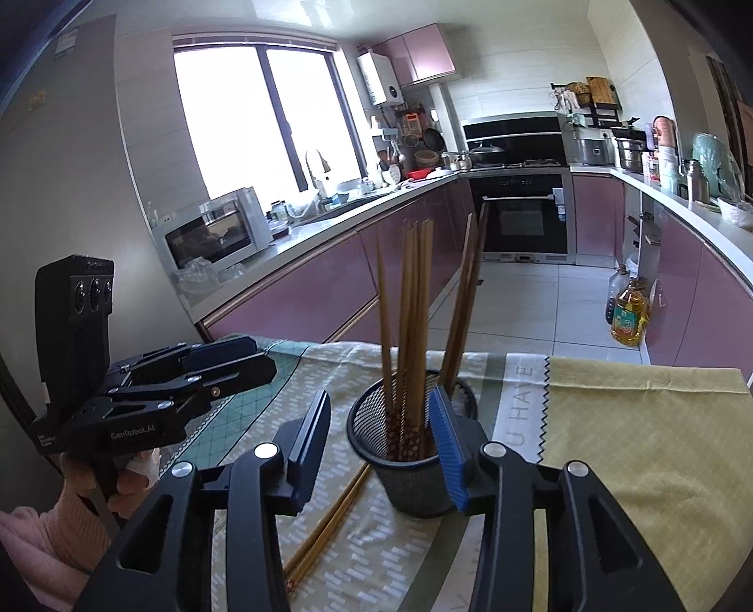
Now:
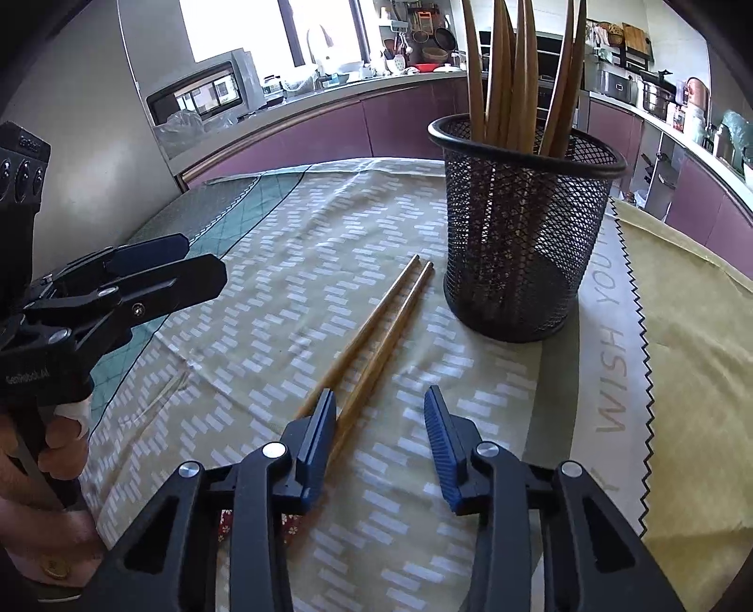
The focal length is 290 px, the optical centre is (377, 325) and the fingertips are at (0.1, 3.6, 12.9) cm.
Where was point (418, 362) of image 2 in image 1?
[362, 528]
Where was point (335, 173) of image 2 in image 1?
[323, 361]
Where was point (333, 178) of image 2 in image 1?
[322, 366]
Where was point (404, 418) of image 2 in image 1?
[352, 559]
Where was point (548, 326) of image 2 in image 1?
[445, 509]
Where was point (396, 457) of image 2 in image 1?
[345, 577]
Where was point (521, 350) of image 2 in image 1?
[427, 523]
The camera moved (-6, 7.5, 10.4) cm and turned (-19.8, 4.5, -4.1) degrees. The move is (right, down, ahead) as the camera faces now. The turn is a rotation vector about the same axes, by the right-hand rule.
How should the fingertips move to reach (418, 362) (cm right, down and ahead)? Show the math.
In image 1: (362, 528)
Lens distortion: too large to triangulate
Depth ~ 14.1 cm
Right of the camera = (x - centre x) * depth / focal length = (418 - 377) * 14.1 / 290 = 2.0 cm
Down from the camera = (y - centre y) * depth / focal length = (362 - 325) * 14.1 / 290 = 1.8 cm
From the fingertips = (right, down, depth) - fingertips = (2.0, 1.8, 14.1) - (0.1, 3.6, 12.9) = (1.9, -1.8, 1.2) cm
Would the fingertips close on that exact spot? no
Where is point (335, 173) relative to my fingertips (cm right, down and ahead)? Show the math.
In image 1: (323, 361)
Lens distortion: too large to triangulate
Depth ~ 29.2 cm
Right of the camera ~ -4.7 cm
Down from the camera ~ -17.2 cm
From the fingertips = (right, down, depth) - fingertips = (-4.7, -17.2, 29.2) - (0.1, 3.6, 12.9) = (-4.8, -20.8, 16.3) cm
Would the fingertips close on that exact spot? no
